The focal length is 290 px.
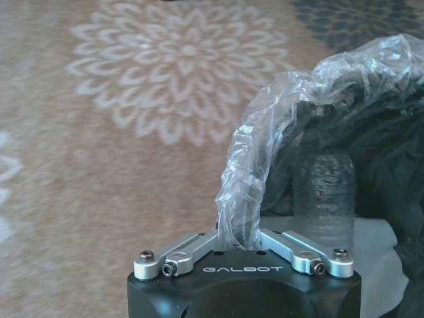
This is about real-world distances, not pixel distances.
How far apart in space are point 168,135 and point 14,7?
0.418 m

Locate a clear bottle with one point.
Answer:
(323, 193)

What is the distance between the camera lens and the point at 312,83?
0.571 feet

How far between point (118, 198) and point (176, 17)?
0.423m

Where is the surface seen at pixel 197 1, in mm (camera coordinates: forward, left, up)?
(670, 35, 364)

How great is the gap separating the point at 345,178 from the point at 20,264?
0.415m

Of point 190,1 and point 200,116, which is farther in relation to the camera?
point 190,1

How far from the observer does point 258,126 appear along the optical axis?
0.535ft

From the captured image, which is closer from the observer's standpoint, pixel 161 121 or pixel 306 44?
pixel 161 121

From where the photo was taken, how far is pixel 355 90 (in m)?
0.181

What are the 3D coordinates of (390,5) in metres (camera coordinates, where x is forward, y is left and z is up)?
(0.780, -0.493, 0.423)

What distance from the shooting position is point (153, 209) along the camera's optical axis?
444mm

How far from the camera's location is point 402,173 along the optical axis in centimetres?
23.1

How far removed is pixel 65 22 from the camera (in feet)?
1.914

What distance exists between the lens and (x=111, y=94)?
1.724 ft

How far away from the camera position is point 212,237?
16.0 cm

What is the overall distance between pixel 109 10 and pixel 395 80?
24.03 inches

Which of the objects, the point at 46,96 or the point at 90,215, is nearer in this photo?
the point at 90,215
